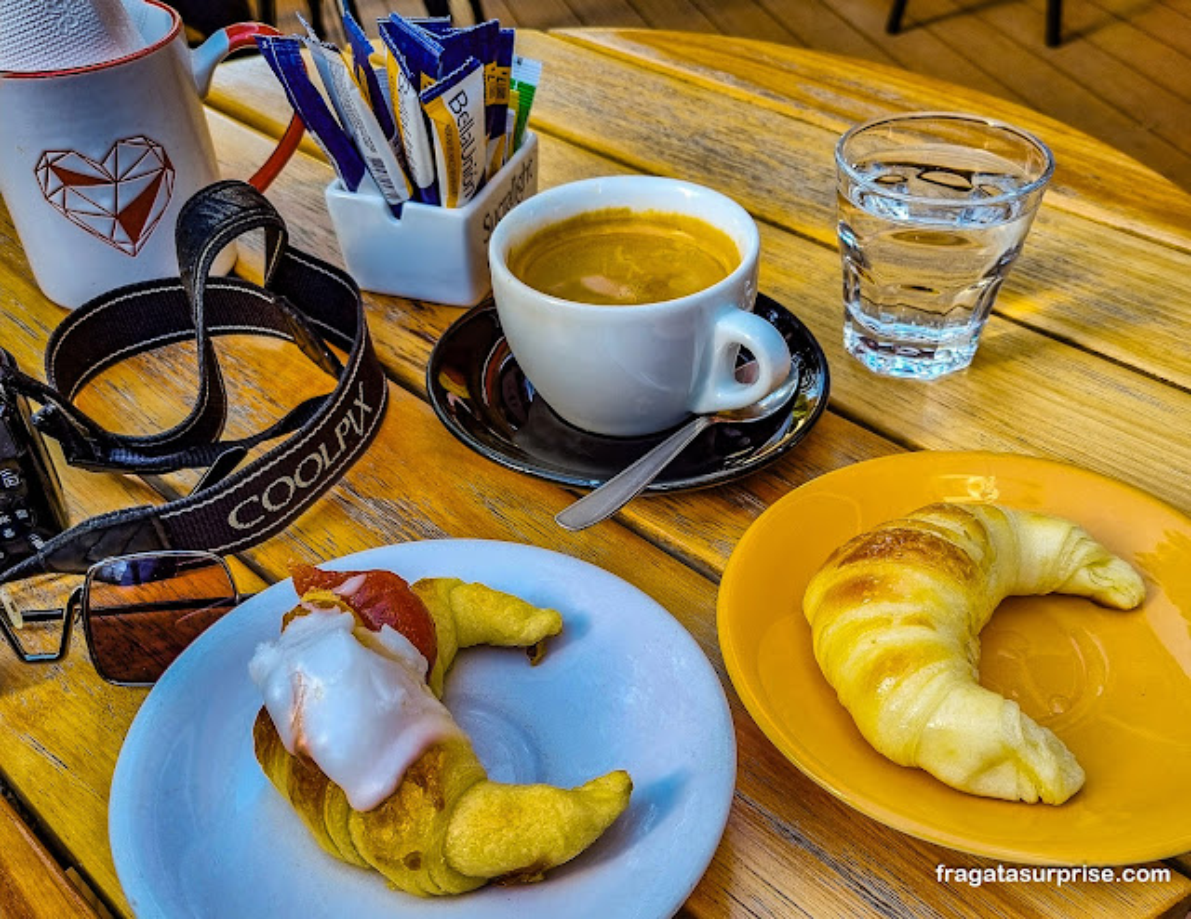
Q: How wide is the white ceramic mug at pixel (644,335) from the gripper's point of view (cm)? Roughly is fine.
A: Roughly 9 cm
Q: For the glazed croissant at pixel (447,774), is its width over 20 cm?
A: No
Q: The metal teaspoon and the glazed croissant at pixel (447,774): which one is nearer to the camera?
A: The glazed croissant
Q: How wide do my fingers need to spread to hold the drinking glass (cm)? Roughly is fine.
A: Roughly 7 cm
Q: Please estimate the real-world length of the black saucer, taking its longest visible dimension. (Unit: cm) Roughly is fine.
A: Roughly 14 cm
